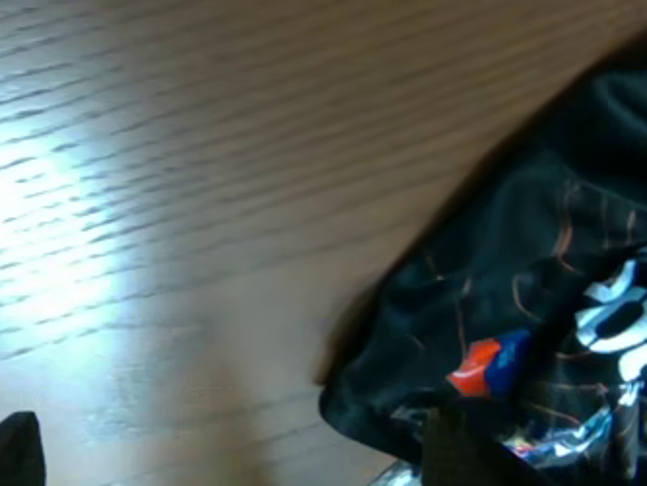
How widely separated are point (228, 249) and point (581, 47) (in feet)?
0.40

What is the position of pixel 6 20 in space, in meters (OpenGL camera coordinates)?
(-0.071, 0.050, -0.132)

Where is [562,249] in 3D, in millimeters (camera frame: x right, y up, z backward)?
(79, -2, -225)

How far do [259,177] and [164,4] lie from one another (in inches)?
2.21

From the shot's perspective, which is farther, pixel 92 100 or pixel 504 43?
pixel 504 43

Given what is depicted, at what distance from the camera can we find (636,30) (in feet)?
0.67

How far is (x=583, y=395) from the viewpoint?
0.859 ft

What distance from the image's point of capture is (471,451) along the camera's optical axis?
0.08 meters

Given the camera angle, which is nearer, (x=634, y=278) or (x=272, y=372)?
(x=272, y=372)

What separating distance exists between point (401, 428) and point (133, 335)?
0.13 metres

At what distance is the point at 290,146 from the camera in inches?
7.08

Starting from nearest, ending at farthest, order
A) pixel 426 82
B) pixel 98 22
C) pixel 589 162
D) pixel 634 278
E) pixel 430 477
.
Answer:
pixel 430 477 → pixel 98 22 → pixel 426 82 → pixel 589 162 → pixel 634 278

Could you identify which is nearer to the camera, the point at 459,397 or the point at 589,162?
the point at 589,162

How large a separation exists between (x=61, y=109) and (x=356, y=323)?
13.0cm

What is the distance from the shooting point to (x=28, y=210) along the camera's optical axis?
0.16 m

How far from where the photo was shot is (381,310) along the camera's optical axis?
0.22 m

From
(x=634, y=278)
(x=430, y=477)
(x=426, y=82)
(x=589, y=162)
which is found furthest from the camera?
(x=634, y=278)

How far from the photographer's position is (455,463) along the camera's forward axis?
86mm

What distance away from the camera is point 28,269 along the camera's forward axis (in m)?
0.17

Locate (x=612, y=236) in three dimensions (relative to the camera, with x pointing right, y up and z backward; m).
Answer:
(0.097, 0.002, -0.231)

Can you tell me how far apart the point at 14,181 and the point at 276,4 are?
81 millimetres

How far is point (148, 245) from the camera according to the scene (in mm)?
180

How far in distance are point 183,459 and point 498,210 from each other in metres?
0.15
